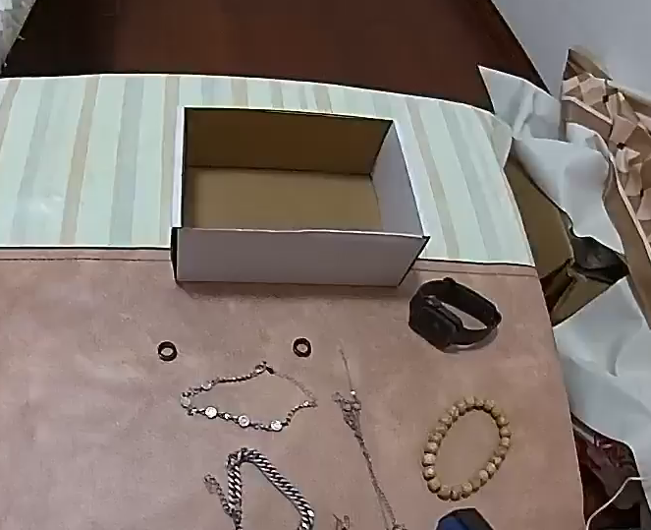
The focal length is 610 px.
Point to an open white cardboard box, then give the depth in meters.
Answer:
(300, 255), 0.437 meters

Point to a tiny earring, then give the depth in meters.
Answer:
(342, 522), 0.382 meters

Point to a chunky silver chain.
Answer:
[268,502]

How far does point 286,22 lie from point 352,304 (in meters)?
1.152

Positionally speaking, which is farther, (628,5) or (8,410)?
(628,5)

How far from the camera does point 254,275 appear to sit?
45.8 centimetres

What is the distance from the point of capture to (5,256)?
43.1 cm

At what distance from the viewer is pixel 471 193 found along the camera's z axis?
0.576 meters

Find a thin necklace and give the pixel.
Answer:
(352, 415)

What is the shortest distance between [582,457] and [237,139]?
747 millimetres

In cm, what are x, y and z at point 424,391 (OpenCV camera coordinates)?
(7.8, 9.4, 45.0)

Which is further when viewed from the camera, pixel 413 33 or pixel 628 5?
pixel 413 33

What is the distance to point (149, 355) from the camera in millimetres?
415

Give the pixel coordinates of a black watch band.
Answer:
[455, 314]

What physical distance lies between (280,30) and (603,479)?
46.75 inches

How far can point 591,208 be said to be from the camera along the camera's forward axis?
3.204ft

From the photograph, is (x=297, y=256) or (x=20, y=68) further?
(x=20, y=68)

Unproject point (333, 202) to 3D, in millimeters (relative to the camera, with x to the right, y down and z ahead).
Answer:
(8, -55, 526)

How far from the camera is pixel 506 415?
45.5cm

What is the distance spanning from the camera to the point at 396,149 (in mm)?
492

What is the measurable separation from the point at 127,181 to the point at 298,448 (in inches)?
10.47

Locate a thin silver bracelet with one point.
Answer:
(248, 402)

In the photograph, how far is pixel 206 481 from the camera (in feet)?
1.234
